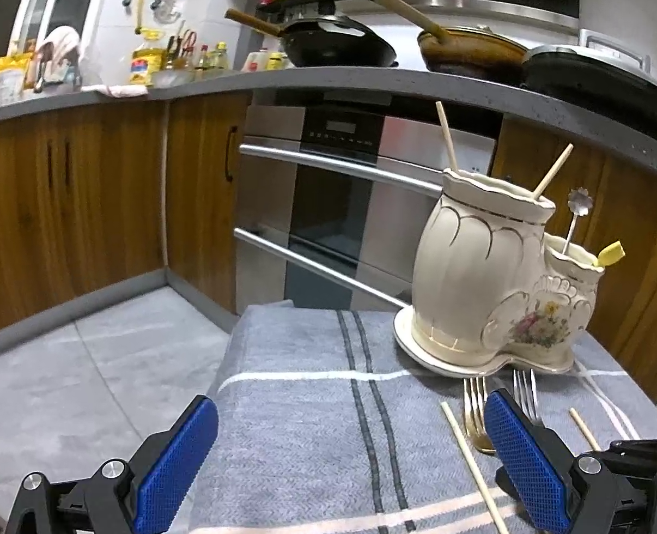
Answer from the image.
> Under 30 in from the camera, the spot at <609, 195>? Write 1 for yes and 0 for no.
1
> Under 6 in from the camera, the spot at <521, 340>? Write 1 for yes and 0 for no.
0
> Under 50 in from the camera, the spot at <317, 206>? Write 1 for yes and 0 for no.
1
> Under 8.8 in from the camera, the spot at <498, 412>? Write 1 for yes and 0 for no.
1
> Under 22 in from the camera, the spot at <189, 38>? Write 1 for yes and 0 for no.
0
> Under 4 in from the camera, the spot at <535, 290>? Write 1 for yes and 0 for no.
0
